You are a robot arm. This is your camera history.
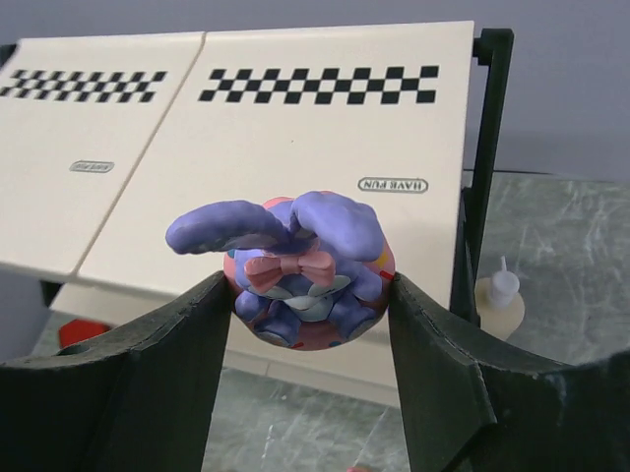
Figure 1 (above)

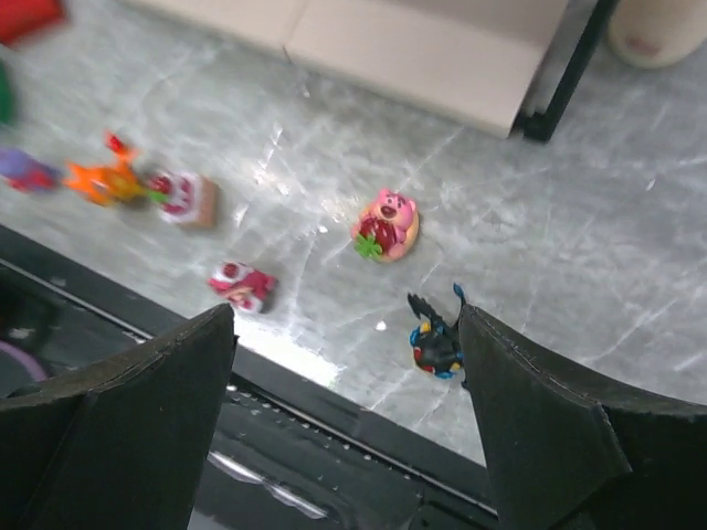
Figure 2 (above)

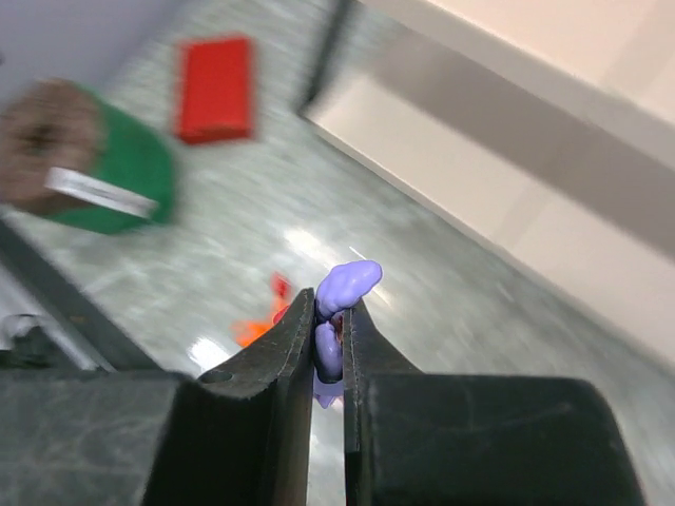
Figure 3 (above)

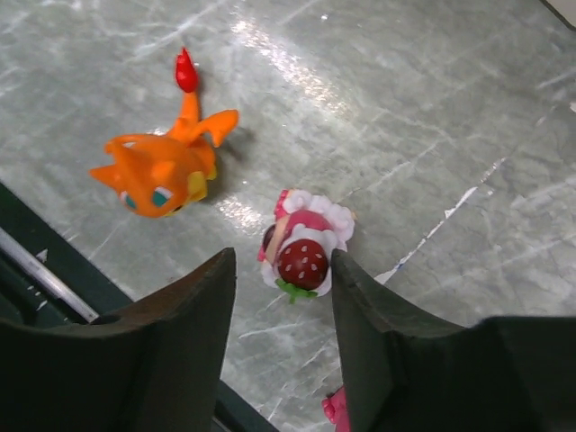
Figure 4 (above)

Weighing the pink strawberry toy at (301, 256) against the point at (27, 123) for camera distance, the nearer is the pink strawberry toy at (301, 256).
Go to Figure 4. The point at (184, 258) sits 8.6 in from the camera.
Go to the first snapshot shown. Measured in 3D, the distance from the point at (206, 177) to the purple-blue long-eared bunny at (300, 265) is 7.1 in.
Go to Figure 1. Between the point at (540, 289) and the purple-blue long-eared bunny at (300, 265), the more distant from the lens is the point at (540, 289).
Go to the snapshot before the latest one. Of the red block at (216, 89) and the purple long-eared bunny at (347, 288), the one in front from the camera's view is the purple long-eared bunny.
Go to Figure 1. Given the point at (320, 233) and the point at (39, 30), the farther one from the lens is the point at (39, 30).
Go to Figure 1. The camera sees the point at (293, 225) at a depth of 4.5 in.
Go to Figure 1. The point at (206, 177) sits 10.6 in from the camera.
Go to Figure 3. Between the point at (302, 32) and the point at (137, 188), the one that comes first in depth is the point at (137, 188).
